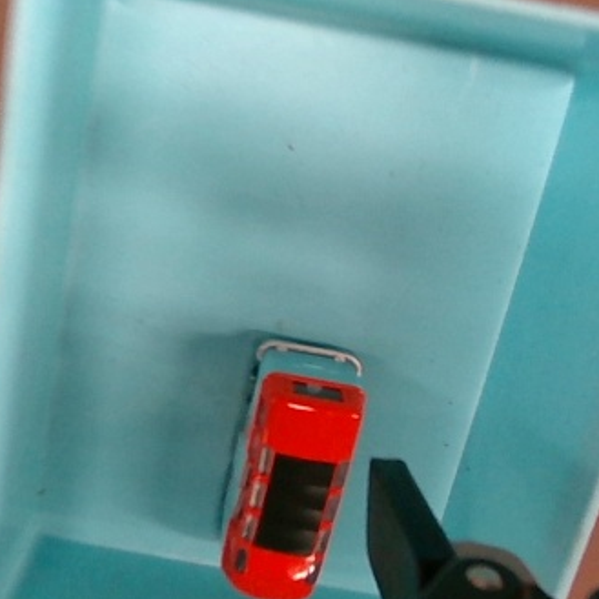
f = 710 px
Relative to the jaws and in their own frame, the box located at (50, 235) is 6.1 cm left, 3.5 cm up and 15.5 cm forward.
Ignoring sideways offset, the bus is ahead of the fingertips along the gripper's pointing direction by 14.3 cm.
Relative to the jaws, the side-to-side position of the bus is 4.9 cm right.
